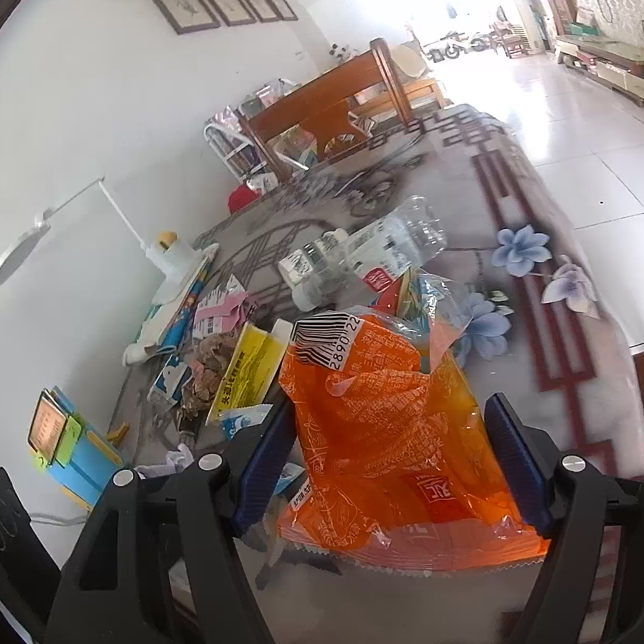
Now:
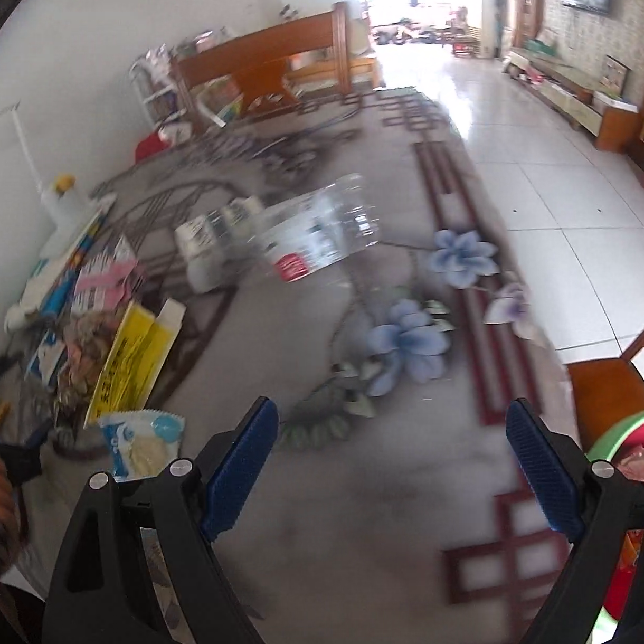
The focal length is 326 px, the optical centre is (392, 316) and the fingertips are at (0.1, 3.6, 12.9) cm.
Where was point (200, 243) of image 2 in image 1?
[300, 271]
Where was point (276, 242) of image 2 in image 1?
[361, 261]
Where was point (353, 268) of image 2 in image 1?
[430, 274]
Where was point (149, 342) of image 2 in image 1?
[264, 353]
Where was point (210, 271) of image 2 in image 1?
[311, 293]
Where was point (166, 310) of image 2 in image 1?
[277, 327]
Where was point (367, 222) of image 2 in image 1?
[433, 233]
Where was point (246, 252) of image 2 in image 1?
[339, 273]
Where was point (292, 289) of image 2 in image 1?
[380, 298]
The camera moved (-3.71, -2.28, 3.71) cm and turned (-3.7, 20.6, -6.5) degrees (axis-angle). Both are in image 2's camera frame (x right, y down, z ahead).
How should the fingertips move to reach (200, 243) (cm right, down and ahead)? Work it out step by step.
Same point in image 1: (300, 271)
Lens distortion: too large to triangulate
Depth by eye ≈ 24.9 cm
Right of the camera ≈ -17.1 cm
Down from the camera ≈ -6.6 cm
From the fingertips = (right, down, depth) − fingertips = (-17.1, -6.6, 24.9) − (0.1, 3.6, 12.9) = (-17.2, -10.2, 12.0) cm
Between the fingers? no
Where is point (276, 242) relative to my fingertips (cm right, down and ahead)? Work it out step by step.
Same point in image 1: (361, 261)
Lens distortion: too large to triangulate
Depth by eye ≈ 22.6 cm
Right of the camera ≈ -8.5 cm
Down from the camera ≈ -5.5 cm
From the fingertips = (right, down, depth) − fingertips = (-8.5, -5.5, 22.6) − (0.1, 3.6, 12.9) = (-8.6, -9.1, 9.7) cm
Between the fingers? no
